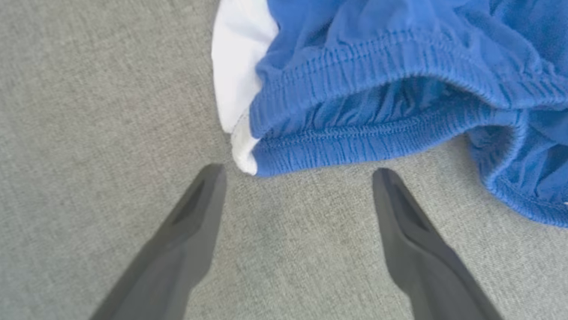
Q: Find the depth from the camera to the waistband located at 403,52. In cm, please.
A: About 10.8 centimeters.
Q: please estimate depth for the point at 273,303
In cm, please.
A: About 15.3 centimeters.
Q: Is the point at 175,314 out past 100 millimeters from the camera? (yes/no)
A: No.
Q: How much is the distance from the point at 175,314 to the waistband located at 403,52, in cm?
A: About 9.1 centimeters.
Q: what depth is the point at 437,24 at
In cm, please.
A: About 11.8 centimeters.
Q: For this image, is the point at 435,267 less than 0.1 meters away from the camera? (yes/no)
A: Yes.
